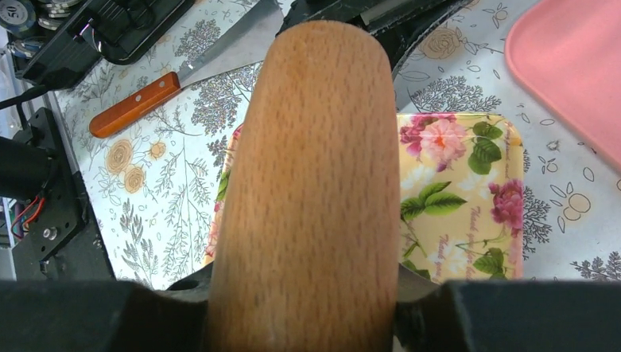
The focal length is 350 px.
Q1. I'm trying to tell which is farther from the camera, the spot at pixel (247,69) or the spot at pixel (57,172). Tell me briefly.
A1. It would be the spot at pixel (57,172).

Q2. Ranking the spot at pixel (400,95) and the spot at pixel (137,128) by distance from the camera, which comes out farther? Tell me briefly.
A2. The spot at pixel (137,128) is more distant.

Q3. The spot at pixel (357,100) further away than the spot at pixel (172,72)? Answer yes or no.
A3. No.

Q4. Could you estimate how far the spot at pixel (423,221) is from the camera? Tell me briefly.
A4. Close to 22.4 cm.

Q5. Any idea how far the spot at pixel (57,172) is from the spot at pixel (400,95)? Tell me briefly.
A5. About 38.2 cm apart.

